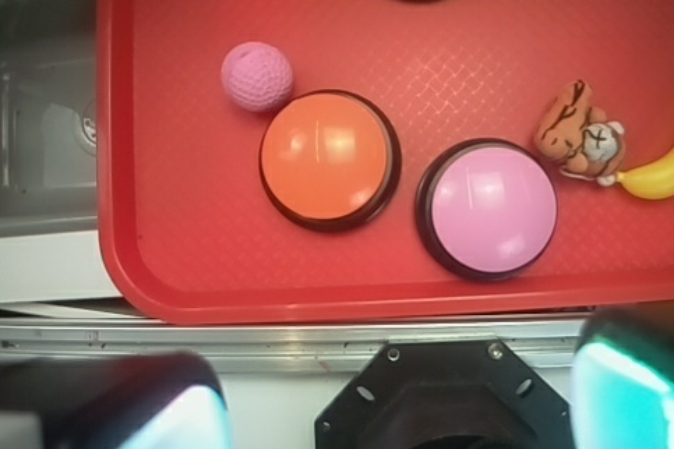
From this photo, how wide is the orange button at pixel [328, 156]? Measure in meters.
Close to 0.079 m.

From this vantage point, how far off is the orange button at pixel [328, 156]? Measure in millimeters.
259 mm, roughly.

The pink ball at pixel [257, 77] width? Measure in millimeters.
I'd estimate 41 mm.

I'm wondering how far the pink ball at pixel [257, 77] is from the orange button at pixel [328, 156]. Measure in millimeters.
approx 60 mm

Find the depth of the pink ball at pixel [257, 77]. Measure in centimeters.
I'd estimate 25.6 cm.

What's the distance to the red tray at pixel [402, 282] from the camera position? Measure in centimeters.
The camera is 28.6 cm from the red tray at pixel [402, 282].

